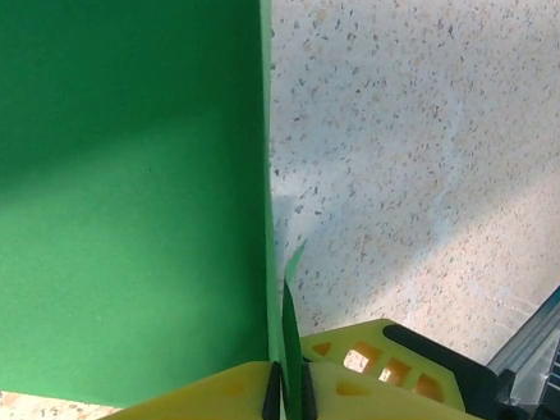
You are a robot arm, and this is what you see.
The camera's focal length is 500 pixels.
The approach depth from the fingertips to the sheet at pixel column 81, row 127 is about 4.2 centimeters.
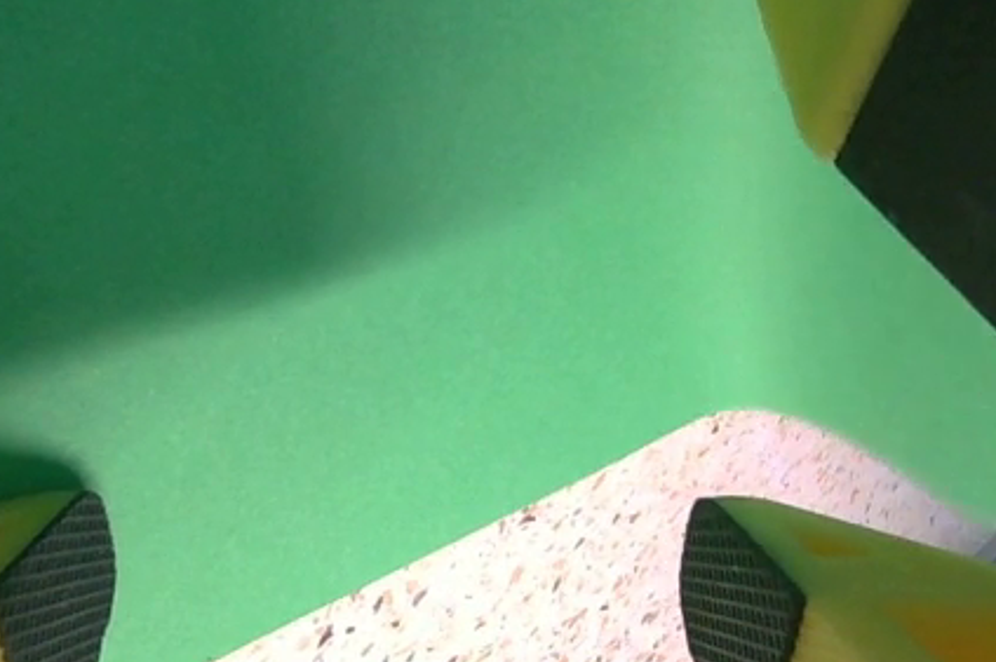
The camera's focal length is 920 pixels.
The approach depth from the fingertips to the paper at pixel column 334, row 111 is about 2.2 centimeters.
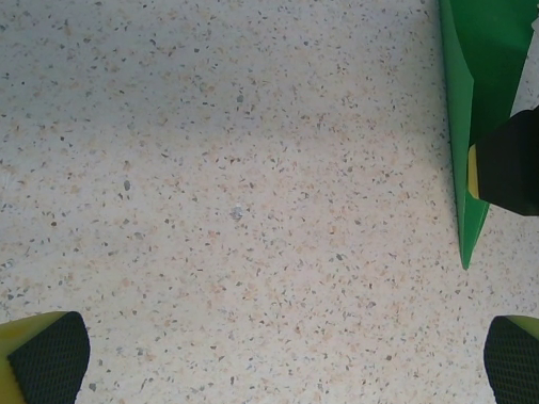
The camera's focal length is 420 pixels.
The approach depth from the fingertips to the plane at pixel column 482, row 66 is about 25.8 centimeters.
